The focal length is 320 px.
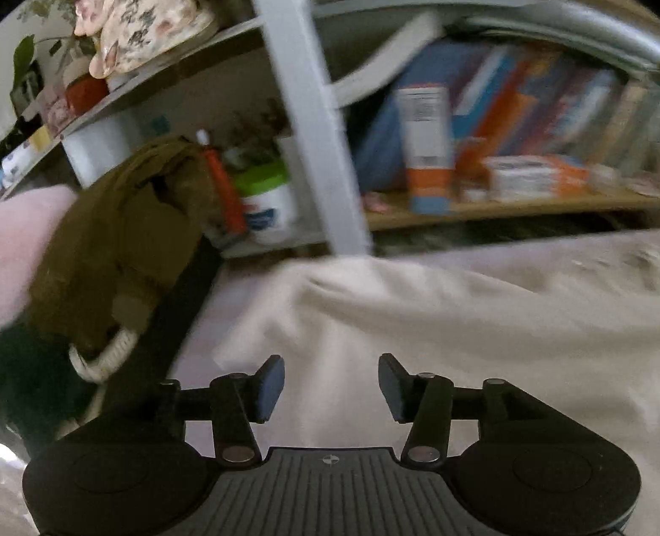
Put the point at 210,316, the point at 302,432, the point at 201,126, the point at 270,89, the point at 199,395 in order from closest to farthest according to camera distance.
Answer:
the point at 199,395 → the point at 302,432 → the point at 210,316 → the point at 270,89 → the point at 201,126

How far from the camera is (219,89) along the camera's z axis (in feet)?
1.675

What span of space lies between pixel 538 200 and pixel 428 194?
155 millimetres

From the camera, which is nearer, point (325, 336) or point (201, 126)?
point (325, 336)

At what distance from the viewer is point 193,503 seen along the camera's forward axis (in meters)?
0.041

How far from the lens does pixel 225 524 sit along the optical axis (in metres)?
0.037

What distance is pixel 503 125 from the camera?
335 millimetres

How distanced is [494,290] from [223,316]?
0.325 meters

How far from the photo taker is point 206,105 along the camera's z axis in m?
0.530

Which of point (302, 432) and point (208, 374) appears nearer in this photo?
point (302, 432)

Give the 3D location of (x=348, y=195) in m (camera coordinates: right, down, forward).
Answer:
(0.019, -0.077, 0.331)

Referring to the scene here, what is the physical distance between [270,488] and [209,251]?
16.54 inches

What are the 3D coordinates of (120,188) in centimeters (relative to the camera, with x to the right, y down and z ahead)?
(-22.1, -8.7, 27.6)

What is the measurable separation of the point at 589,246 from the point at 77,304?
1.942 ft

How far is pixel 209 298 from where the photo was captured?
41.4 cm

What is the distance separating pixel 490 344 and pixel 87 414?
45.5 centimetres

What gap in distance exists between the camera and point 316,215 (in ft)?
1.390

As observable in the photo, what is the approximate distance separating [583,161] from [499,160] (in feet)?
0.509

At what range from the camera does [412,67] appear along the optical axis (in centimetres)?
32.1

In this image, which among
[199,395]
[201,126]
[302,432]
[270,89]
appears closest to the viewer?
[199,395]

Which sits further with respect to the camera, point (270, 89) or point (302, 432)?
point (270, 89)

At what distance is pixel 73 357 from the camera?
0.269 meters

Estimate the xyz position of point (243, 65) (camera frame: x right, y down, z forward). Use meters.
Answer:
(-0.155, -0.368, 0.473)
